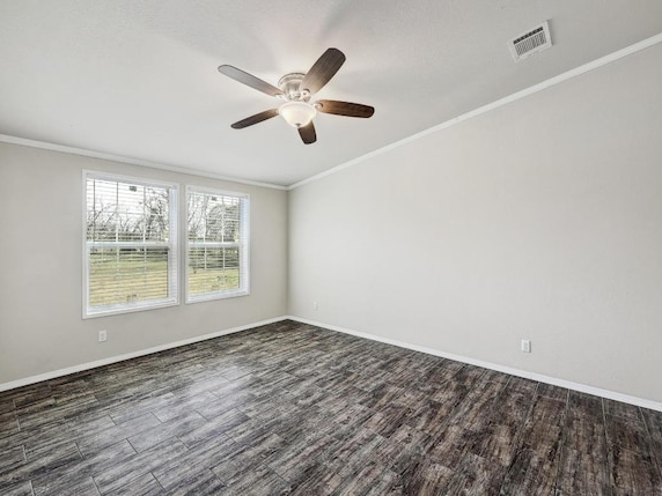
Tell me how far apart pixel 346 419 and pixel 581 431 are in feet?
5.81

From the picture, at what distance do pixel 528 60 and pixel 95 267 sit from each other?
5.01 m

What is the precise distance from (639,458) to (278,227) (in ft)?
16.5

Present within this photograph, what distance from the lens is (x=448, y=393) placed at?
276cm

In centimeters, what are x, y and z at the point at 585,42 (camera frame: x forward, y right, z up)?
(237, 211, 171)

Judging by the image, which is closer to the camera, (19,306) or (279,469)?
(279,469)

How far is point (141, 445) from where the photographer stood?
6.94 feet

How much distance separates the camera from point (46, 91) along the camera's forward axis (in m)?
2.35

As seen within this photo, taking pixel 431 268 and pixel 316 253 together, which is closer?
pixel 431 268

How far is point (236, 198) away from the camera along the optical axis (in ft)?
16.3

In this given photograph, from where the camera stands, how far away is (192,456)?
1996mm

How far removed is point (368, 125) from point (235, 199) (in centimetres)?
264

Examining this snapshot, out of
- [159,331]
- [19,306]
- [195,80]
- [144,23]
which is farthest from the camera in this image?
[159,331]

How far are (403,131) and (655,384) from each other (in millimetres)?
3465

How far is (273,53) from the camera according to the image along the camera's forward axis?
2128 millimetres

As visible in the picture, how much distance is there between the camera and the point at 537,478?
174cm

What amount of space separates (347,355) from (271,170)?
116 inches

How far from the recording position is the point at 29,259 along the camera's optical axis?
312cm

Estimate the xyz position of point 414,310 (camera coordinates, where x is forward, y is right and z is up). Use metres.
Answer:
(3.92, 1.13, -0.84)

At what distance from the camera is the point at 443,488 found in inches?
66.0

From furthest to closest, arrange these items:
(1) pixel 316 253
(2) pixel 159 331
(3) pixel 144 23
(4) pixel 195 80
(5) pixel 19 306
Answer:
(1) pixel 316 253 > (2) pixel 159 331 > (5) pixel 19 306 > (4) pixel 195 80 > (3) pixel 144 23

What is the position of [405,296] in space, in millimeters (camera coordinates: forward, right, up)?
(4014, 1035, -667)

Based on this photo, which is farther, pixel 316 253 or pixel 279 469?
pixel 316 253
